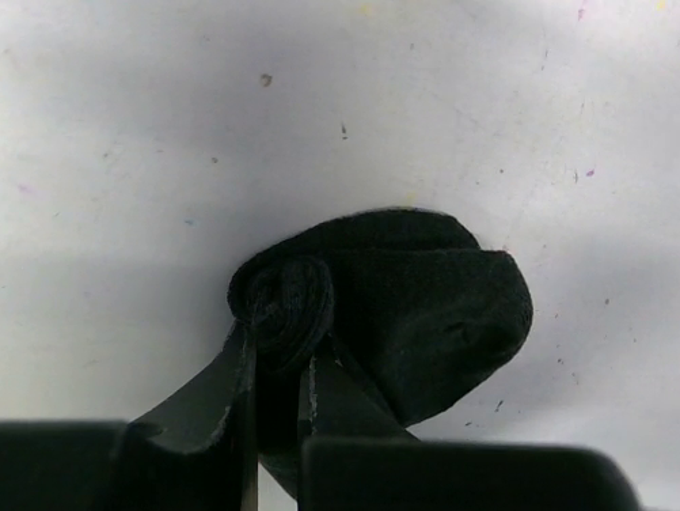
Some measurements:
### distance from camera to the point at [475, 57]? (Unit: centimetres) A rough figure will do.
~15 centimetres

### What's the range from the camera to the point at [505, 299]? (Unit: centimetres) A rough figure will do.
~17 centimetres

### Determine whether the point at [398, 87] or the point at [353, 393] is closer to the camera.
the point at [353, 393]

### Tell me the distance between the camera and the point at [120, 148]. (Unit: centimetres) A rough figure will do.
~12 centimetres

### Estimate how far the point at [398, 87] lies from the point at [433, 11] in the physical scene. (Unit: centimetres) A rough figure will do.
~2 centimetres

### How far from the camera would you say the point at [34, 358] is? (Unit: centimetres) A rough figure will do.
~13 centimetres

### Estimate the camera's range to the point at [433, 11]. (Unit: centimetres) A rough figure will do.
~14 centimetres

